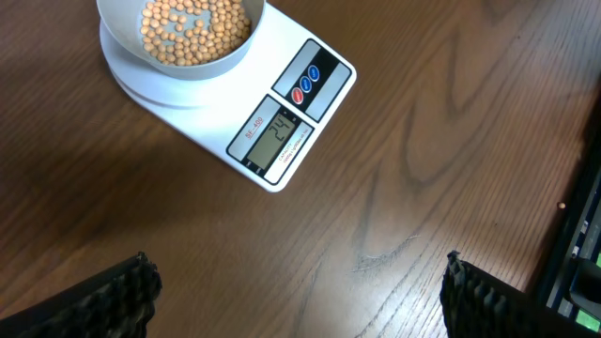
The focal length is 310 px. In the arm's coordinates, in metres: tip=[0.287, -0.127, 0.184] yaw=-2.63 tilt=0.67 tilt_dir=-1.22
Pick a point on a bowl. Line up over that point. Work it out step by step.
Bowl: at (216, 67)
Going straight down, the gripper lands at: (275, 248)
Offset right in the picture ≈ -0.050 m
Offset up in the picture ≈ 0.134 m
Picture right, in the arm's axes = (cos(yaw), sin(yaw)) = (cos(-2.63), sin(-2.63)) = (-0.872, -0.490)
Picture up, in the arm's axes = (-sin(yaw), cos(yaw)) = (0.490, -0.872)
Move = offset right * picture right + offset up * picture up = -0.050 * (-0.872, -0.490) + 0.134 * (0.490, -0.872) = (0.109, -0.092) m
Goal = tip + move = (0.287, -0.127) + (0.109, -0.092) = (0.396, -0.219) m
Length of the move = sqrt(0.109^2 + (-0.092)^2) = 0.143 m
Lined up already (within 0.02 m)? 0.143 >= 0.02, so no
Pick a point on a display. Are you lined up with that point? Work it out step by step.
Display: at (280, 128)
Going straight down, the gripper lands at: (275, 248)
Offset right in the picture ≈ 0.001 m
Offset up in the picture ≈ 0.110 m
Picture right, in the arm's axes = (cos(yaw), sin(yaw)) = (cos(-2.63), sin(-2.63)) = (-0.872, -0.490)
Picture up, in the arm's axes = (-sin(yaw), cos(yaw)) = (0.490, -0.872)
Move = offset right * picture right + offset up * picture up = 0.001 * (-0.872, -0.490) + 0.110 * (0.490, -0.872) = (0.053, -0.096) m
Goal = tip + move = (0.287, -0.127) + (0.053, -0.096) = (0.340, -0.223) m
Length of the move = sqrt(0.053^2 + (-0.096)^2) = 0.110 m
Lined up (within 0.02 m)? 0.110 >= 0.02, so no
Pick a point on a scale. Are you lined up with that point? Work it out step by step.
Scale: at (254, 113)
Going straight down, the gripper lands at: (275, 248)
Offset right in the picture ≈ -0.024 m
Offset up in the picture ≈ 0.121 m
Picture right, in the arm's axes = (cos(yaw), sin(yaw)) = (cos(-2.63), sin(-2.63)) = (-0.872, -0.490)
Picture up, in the arm's axes = (-sin(yaw), cos(yaw)) = (0.490, -0.872)
Move = offset right * picture right + offset up * picture up = -0.024 * (-0.872, -0.490) + 0.121 * (0.490, -0.872) = (0.080, -0.094) m
Goal = tip + move = (0.287, -0.127) + (0.080, -0.094) = (0.367, -0.221) m
Length of the move = sqrt(0.080^2 + (-0.094)^2) = 0.123 m
Lined up (within 0.02 m)? 0.123 >= 0.02, so no
